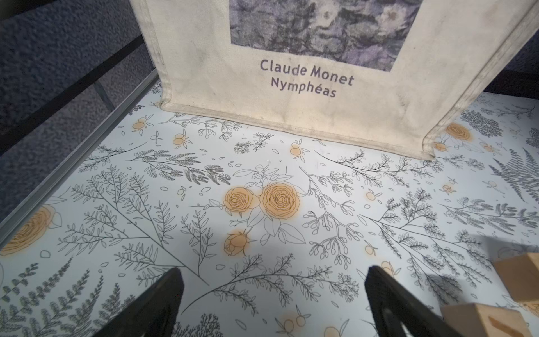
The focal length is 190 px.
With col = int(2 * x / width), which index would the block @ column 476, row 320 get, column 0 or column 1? Column 1
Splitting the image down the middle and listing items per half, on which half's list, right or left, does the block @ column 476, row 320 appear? Right
